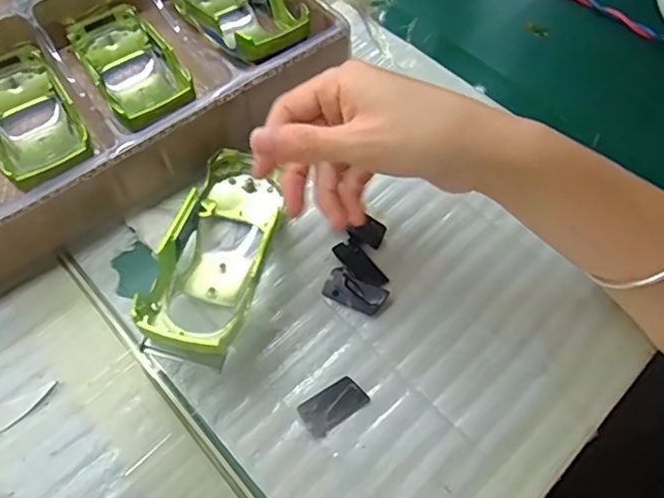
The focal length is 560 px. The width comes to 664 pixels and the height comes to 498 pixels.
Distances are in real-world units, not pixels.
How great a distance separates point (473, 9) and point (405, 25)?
64 mm

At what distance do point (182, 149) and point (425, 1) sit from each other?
24.2 cm

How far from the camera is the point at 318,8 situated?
0.363m

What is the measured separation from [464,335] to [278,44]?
0.675ft

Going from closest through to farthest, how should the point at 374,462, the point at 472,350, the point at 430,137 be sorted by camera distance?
the point at 430,137, the point at 374,462, the point at 472,350

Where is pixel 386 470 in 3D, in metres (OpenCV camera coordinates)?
(0.025, 0.105, 0.280)

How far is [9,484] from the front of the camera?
26.5 centimetres

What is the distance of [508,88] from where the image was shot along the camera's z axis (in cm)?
41.4

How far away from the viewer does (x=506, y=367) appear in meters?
0.312

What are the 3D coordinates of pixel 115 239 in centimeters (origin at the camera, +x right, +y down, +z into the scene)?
(-13.0, -0.5, 33.0)

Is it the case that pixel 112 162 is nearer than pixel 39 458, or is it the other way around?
pixel 39 458

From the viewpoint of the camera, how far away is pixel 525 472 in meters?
0.288

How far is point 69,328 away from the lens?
306 mm

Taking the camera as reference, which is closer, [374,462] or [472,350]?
[374,462]

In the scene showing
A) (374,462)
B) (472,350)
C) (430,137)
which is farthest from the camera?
(472,350)

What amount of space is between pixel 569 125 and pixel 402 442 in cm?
25.6

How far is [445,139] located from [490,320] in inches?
4.58

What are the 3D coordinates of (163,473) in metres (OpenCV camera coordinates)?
(-0.083, 0.109, 0.278)

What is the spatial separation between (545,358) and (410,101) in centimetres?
15.8

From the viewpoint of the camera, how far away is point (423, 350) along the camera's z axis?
1.025 feet

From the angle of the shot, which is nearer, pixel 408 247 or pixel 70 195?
pixel 70 195

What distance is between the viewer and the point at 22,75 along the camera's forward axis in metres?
0.369

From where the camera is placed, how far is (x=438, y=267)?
0.329 meters
